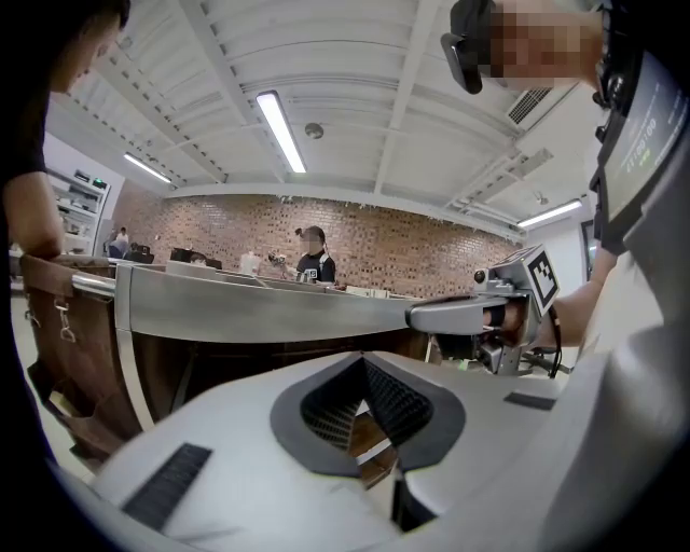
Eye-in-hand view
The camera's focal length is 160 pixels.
Input: Tell me how far into the scene the spot at pixel (273, 203) sits, measured from the camera.
Output: ~2.41 m.
Input: how far is the spot at pixel (238, 202) from the spot at pixel (428, 342) in real life
Output: ~3.29 m.
Input: Could you estimate how far the spot at pixel (412, 323) is from the camera?
Output: ~0.15 m.
Input: Estimate how far the spot at pixel (320, 225) lies from the spot at pixel (273, 203) in the physical scene.
Output: ~0.91 m.
Input: The spot at pixel (428, 342) is less than 0.8 m from camera, true?
Output: Yes.
